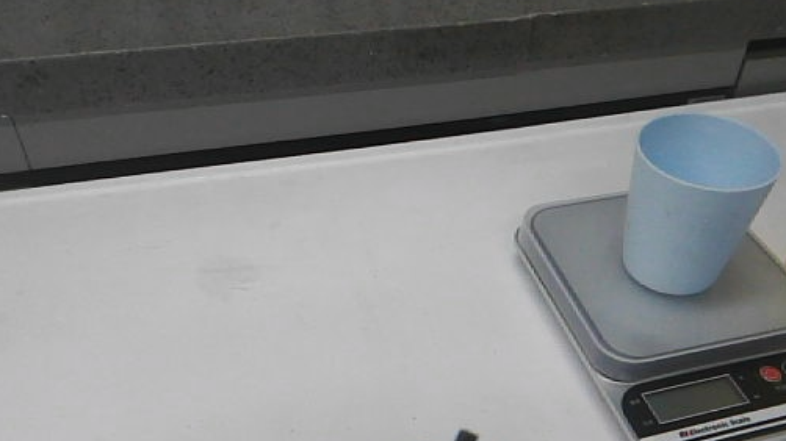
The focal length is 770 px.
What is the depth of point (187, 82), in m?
0.53
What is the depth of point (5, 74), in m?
0.49
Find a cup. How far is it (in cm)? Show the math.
Pixel: (703, 168)
Opposite edges: (685, 295), (714, 116)
Span in pixels = sqrt((714 - 685)^2 + (295 - 116)^2) = 181 px
Physical span ≈ 10.1 cm
Depth = focal length * physical span / span in pixels = 770 * 10.1 / 181 = 43.0 cm
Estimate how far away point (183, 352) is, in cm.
44.9
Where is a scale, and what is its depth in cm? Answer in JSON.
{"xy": [721, 377], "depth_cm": 42.5}
